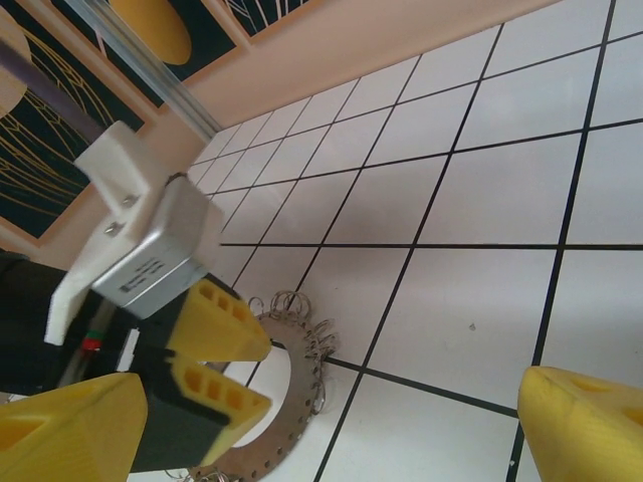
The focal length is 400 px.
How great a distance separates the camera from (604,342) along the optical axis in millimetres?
186

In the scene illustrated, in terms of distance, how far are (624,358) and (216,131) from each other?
2.900 feet

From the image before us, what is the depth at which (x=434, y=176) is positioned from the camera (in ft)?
1.102

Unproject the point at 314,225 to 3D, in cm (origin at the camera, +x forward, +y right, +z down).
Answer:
(39.9, -0.6, -2.0)

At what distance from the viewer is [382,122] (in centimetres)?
44.8

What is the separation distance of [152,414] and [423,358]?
0.499ft

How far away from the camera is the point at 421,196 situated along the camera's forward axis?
12.99 inches

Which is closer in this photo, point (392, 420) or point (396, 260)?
point (392, 420)

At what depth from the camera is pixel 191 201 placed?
14.8 cm

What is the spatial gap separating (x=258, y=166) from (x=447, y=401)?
0.455 metres

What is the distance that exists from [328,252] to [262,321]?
8.4 cm

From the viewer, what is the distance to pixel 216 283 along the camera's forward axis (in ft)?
0.742

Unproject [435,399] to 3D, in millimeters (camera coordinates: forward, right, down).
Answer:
(218, 63, 85)

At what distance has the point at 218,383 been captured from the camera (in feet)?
0.597

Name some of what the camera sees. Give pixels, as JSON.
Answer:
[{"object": "keyring", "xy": [304, 382]}]

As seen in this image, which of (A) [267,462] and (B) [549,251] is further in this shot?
(A) [267,462]

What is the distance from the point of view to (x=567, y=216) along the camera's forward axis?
0.239m
